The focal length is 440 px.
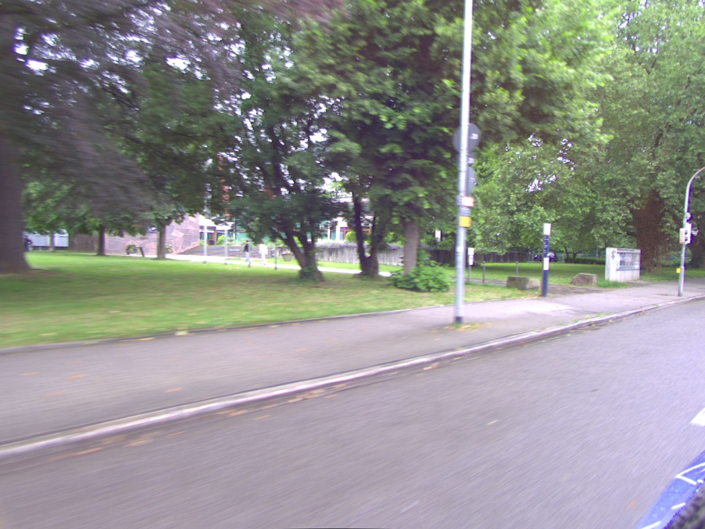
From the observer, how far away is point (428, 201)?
46.1ft

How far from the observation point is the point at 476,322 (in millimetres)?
9330

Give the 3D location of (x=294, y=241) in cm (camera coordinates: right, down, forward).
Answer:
(-214, -82, 1604)

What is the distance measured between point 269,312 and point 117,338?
2.98 metres

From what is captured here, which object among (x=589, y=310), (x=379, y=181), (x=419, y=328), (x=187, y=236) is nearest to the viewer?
(x=419, y=328)

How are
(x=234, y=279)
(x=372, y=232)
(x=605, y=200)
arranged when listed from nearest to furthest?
(x=234, y=279) → (x=372, y=232) → (x=605, y=200)

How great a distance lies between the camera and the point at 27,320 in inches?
270

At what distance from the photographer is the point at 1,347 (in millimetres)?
5543

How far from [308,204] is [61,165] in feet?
24.6

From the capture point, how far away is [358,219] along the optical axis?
1976 cm

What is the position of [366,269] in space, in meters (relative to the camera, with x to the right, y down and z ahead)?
(0.60, 0.20, 18.99)

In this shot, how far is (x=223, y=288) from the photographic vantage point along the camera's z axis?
12992 millimetres

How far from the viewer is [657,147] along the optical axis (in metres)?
25.0

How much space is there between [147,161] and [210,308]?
1169 centimetres

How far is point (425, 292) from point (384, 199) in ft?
10.2

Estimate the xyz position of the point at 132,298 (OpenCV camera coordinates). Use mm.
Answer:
(-5278, 778, 10357)

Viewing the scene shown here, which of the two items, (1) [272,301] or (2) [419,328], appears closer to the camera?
(2) [419,328]

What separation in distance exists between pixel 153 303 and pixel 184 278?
246 inches

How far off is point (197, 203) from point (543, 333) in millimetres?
15788

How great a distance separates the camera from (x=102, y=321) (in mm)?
7036

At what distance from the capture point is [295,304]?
1006cm

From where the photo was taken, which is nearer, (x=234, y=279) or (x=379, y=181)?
(x=379, y=181)

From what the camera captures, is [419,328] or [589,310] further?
[589,310]
